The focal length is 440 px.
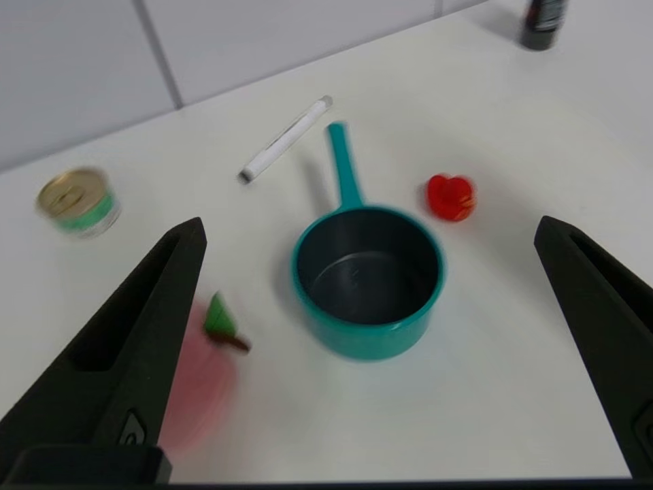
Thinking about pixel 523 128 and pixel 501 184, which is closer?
pixel 501 184

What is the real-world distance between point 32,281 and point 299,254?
0.267 metres

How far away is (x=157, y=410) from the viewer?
0.282 feet

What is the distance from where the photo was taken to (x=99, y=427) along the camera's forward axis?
65 mm

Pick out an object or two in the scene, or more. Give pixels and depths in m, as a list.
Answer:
- duck (451, 198): 0.392 m
- pot (369, 280): 0.374 m

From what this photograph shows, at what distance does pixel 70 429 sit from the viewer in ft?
0.210

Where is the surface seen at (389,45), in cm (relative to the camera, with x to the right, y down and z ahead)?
(8.9, -27.9, 61.3)

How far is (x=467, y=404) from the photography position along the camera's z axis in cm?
30.9

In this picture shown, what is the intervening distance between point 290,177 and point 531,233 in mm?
244

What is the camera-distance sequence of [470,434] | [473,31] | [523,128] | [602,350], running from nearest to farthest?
[602,350]
[470,434]
[523,128]
[473,31]

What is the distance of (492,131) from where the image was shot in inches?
19.08

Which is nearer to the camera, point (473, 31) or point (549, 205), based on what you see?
point (549, 205)

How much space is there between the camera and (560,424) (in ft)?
0.964

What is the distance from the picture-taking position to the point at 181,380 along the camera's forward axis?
266 mm

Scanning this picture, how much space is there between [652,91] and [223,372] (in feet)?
1.869

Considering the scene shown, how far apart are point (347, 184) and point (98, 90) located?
33.7 centimetres

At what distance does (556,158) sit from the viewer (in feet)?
1.476

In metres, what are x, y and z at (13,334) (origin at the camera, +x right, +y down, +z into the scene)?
(-0.267, 0.076, 0.380)
